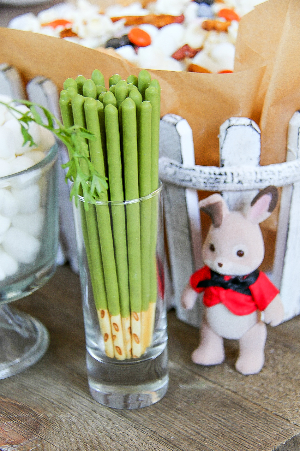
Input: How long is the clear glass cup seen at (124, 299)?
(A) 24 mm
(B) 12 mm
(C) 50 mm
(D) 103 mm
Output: D
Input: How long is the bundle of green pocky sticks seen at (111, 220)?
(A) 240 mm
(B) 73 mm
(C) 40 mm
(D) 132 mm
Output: D
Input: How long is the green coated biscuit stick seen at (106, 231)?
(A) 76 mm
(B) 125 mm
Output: B
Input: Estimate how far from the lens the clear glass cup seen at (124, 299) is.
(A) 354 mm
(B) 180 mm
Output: A
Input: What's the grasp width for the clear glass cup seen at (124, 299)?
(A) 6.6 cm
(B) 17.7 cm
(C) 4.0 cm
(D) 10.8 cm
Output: C
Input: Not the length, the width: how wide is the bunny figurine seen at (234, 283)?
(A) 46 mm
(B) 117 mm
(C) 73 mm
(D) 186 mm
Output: A
